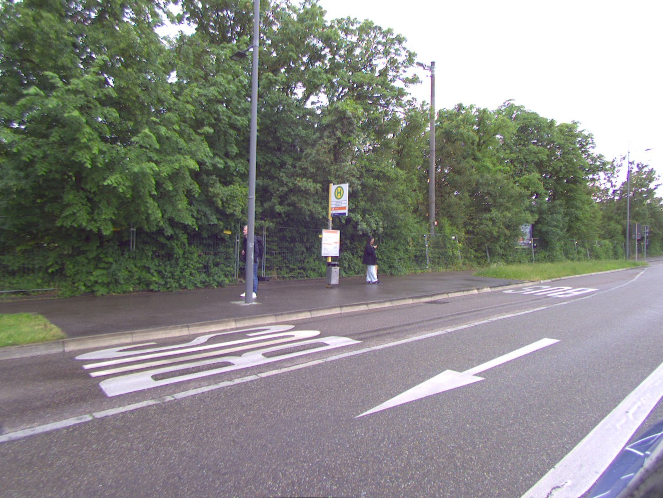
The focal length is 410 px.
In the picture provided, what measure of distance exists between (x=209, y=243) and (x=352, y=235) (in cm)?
711

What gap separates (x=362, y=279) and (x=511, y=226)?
17636mm

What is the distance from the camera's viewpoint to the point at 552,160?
3535 cm

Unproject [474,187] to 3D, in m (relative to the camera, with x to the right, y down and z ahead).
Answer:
(10.04, -4.19, 29.60)

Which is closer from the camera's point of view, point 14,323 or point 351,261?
point 14,323

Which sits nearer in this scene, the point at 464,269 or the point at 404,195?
the point at 404,195

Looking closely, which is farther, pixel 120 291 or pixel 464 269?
pixel 464 269

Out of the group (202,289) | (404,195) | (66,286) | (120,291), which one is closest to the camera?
(66,286)

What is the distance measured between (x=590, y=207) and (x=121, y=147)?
137 ft

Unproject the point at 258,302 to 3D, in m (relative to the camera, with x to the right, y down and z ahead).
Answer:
(-1.80, 1.25, 10.01)

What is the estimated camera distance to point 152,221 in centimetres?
1032

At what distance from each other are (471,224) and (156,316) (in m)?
23.4

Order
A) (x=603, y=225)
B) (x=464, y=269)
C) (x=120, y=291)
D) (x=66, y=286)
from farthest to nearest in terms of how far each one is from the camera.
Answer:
(x=603, y=225)
(x=464, y=269)
(x=120, y=291)
(x=66, y=286)

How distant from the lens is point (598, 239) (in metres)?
43.5

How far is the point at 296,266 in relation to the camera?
16029 mm

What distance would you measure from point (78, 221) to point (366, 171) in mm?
11855

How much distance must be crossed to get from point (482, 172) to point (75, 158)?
2501cm

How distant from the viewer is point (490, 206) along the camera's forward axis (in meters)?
28.9

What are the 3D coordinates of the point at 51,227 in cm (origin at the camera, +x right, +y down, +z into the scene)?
(-693, -51, 978)

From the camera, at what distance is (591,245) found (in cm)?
4154

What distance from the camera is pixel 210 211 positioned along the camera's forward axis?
41.5 ft

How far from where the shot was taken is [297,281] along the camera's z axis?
593 inches

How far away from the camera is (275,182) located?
15338 millimetres
